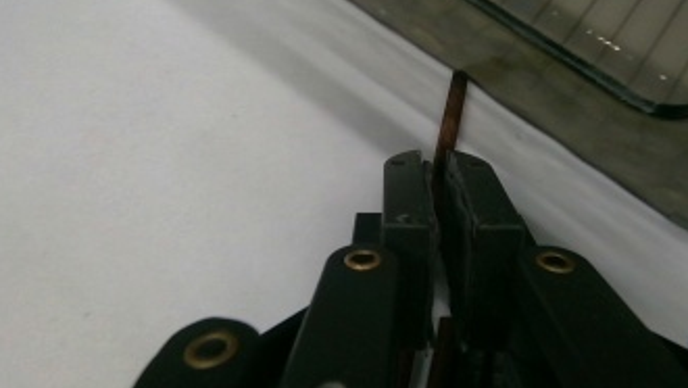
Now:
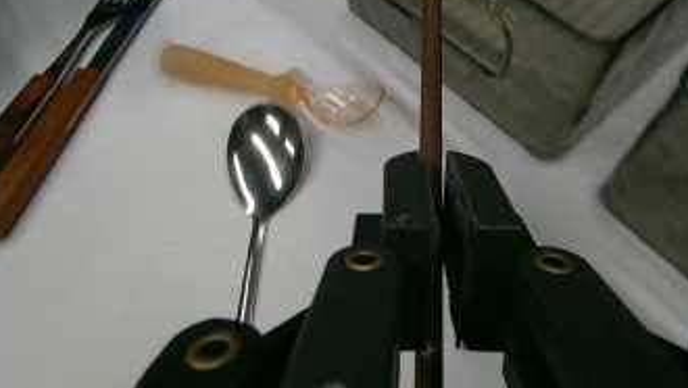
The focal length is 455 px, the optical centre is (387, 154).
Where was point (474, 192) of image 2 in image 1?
on the gripper
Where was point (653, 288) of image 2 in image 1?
[335, 42]
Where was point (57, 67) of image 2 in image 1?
out of view
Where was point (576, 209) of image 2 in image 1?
out of view
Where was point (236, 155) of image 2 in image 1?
out of view
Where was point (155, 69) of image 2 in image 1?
out of view
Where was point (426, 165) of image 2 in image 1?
on the gripper
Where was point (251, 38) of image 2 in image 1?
out of view
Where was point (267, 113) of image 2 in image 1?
out of view
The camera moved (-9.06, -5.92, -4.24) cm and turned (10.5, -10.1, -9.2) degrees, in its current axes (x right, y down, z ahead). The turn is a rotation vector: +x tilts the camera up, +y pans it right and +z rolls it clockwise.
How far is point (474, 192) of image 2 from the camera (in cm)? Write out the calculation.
In image 1: it moves with the camera, so can't triangulate
Estimated depth ≈ 8.2 cm
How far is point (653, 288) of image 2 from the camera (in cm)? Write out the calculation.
In image 1: (335, 42)
Lens distortion: small
Corrected for the turn = (335, 42) rotated by (-10.5, 10.1, 9.2) degrees = (427, 127)
Disparity in x = 427 - 653 = -226 px
Pixels from centre = 427 - 387 = 40 px
Depth = (focal length * move right - pixels from centre * move ahead) / disparity = (455 * (-9.06) - 40 * (-4.24)) / (-226) = (-4122.3 - (-169.6)) / (-226) = -3952.7 / (-226) = 17.5 cm
